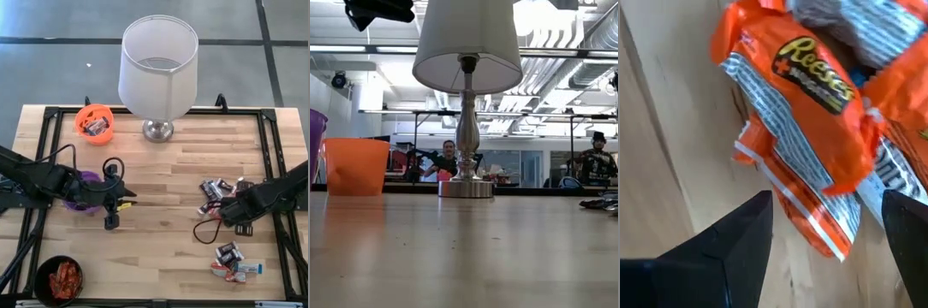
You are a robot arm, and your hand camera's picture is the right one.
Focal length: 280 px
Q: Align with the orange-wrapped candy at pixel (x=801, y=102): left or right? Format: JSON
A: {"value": "left"}
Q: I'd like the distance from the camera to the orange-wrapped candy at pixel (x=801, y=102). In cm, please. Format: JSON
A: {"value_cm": 9.8}
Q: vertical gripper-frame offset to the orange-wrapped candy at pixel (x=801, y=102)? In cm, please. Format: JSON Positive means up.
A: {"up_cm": 3.8}
